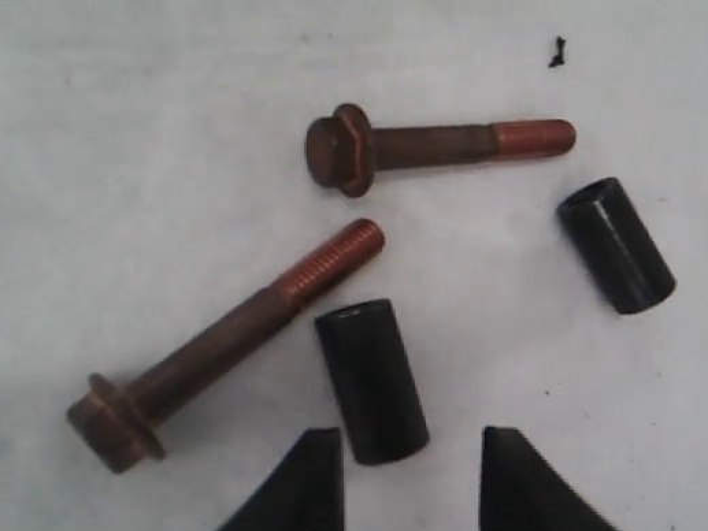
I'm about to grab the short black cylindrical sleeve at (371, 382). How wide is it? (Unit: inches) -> 0.7 in
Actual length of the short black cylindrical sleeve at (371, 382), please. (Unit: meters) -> 0.034 m
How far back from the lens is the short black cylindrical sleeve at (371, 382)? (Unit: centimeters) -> 14.2 cm
